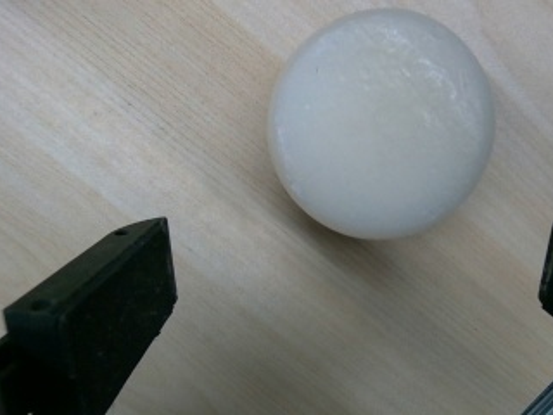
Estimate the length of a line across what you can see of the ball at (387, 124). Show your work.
Actual size ≈ 6.5 cm
Opposite edges: (268, 124), (493, 124)
Size in the image = 493 - 268 = 225 px
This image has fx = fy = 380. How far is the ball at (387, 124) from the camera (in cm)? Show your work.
Distance = focal length × actual size / size in the image = 380 × 6.5 / 225 = 11.0 cm
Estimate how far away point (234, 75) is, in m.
0.138
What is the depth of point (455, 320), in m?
0.152
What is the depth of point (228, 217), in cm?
14.7
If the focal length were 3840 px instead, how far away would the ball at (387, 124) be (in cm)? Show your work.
Distance = focal length × actual size / size in the image = 3840 × 6.5 / 225 = 110.9 cm
